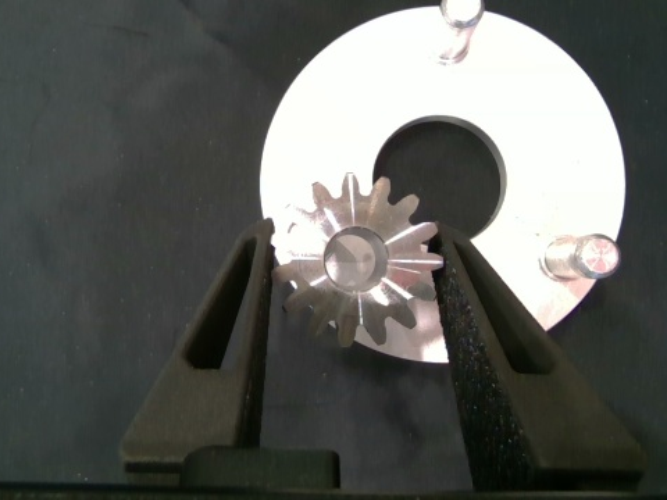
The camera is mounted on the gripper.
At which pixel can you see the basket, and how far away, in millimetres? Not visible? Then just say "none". none
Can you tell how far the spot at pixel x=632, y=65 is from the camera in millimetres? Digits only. 184
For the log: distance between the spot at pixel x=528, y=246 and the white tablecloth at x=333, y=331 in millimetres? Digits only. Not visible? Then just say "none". none
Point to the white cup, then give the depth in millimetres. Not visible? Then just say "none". none
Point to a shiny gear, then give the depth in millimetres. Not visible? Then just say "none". x=355, y=268, 108 mm
